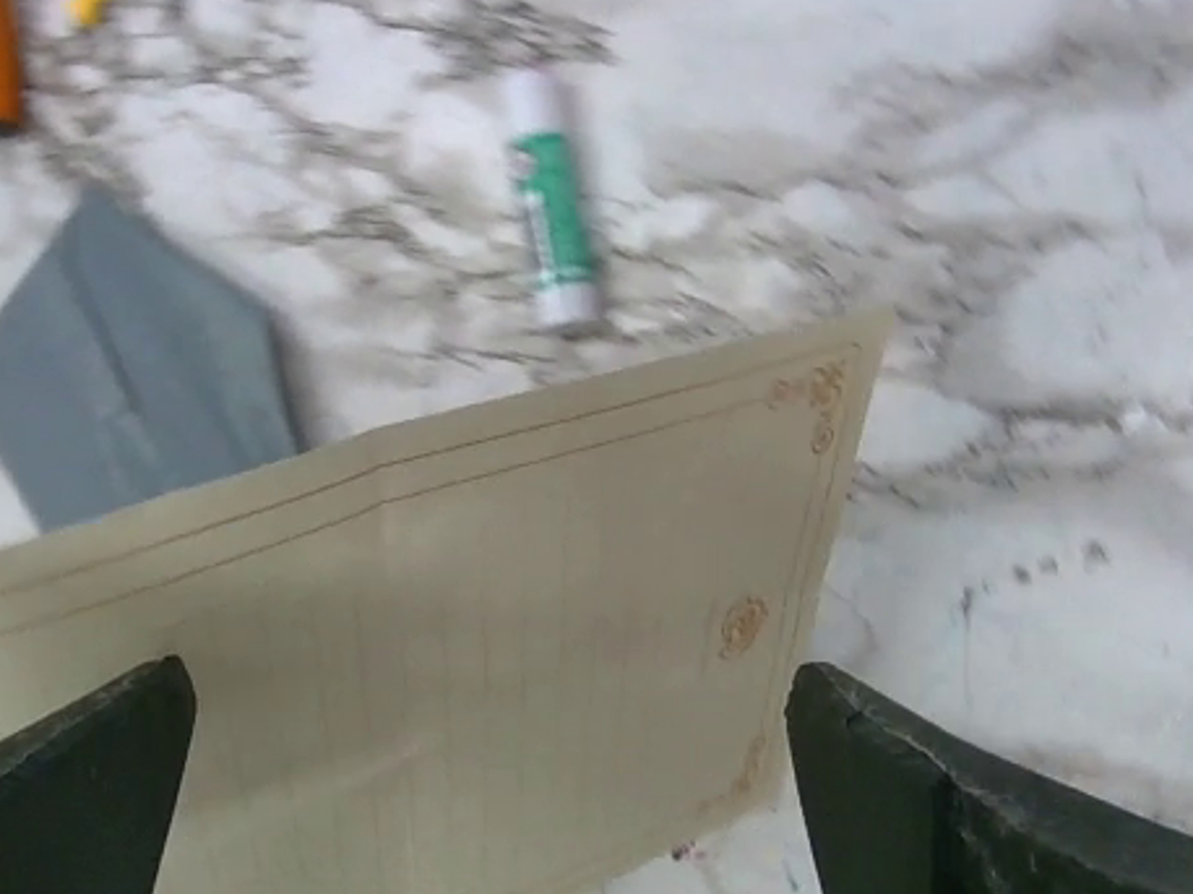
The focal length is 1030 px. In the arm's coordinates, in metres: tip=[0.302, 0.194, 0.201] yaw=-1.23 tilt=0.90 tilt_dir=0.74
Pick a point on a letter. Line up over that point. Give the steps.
Letter: pixel (392, 676)
Where the gripper would land: (607, 642)
Error right in the picture ≈ -0.027 m
Error up in the picture ≈ -0.003 m
Picture right, in the arm's axes = (cos(yaw), sin(yaw)) = (cos(-1.23), sin(-1.23)) = (0.334, -0.942)
Picture up, in the arm's axes = (-sin(yaw), cos(yaw)) = (0.942, 0.334)
Move = error right × picture right + error up × picture up = -0.027 × (0.334, -0.942) + (-0.003) × (0.942, 0.334) = (-0.012, 0.024) m
New position = tip + move = (0.302, 0.194) + (-0.012, 0.024) = (0.290, 0.218) m
Length of the move = √((-0.012)² + 0.024²) = 0.027 m
Already lined up (within 0.02 m)? 0.027 ≥ 0.02, so no
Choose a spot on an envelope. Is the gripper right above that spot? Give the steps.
Envelope: pixel (128, 363)
Where the gripper would land: (607, 642)
Error right in the picture ≈ -0.271 m
Error up in the picture ≈ 0.085 m
Picture right, in the arm's axes = (cos(yaw), sin(yaw)) = (cos(-1.23), sin(-1.23)) = (0.334, -0.942)
Picture up, in the arm's axes = (-sin(yaw), cos(yaw)) = (0.942, 0.334)
Move = error right × picture right + error up × picture up = -0.271 × (0.334, -0.942) + 0.085 × (0.942, 0.334) = (-0.010, 0.284) m
New position = tip + move = (0.302, 0.194) + (-0.010, 0.284) = (0.292, 0.478) m
Length of the move = √((-0.010)² + 0.284²) = 0.284 m
Lined up (within 0.02 m)? 0.284 ≥ 0.02, so no
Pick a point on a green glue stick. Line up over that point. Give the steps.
Green glue stick: pixel (545, 194)
Where the gripper would land: (607, 642)
Error right in the picture ≈ -0.068 m
Error up in the picture ≈ 0.122 m
Picture right, in the arm's axes = (cos(yaw), sin(yaw)) = (cos(-1.23), sin(-1.23)) = (0.334, -0.942)
Picture up, in the arm's axes = (-sin(yaw), cos(yaw)) = (0.942, 0.334)
Move = error right × picture right + error up × picture up = -0.068 × (0.334, -0.942) + 0.122 × (0.942, 0.334) = (0.092, 0.105) m
New position = tip + move = (0.302, 0.194) + (0.092, 0.105) = (0.394, 0.299) m
Length of the move = √(0.092² + 0.105²) = 0.140 m
Already lined up (within 0.02 m)? 0.140 ≥ 0.02, so no
